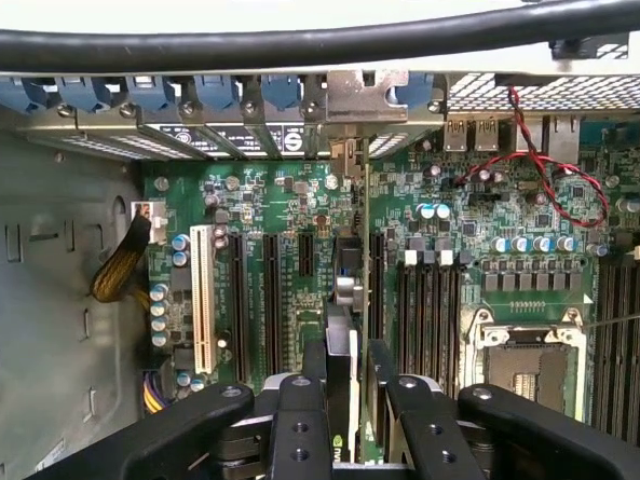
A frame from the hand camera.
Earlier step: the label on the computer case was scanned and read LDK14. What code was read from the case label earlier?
The case label read LDK14.
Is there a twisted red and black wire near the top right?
Yes, there is
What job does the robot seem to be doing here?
Installing or removing an expansion card
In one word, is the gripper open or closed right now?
Closed
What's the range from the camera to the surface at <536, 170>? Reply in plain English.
Maybe 25.4 centimetres.
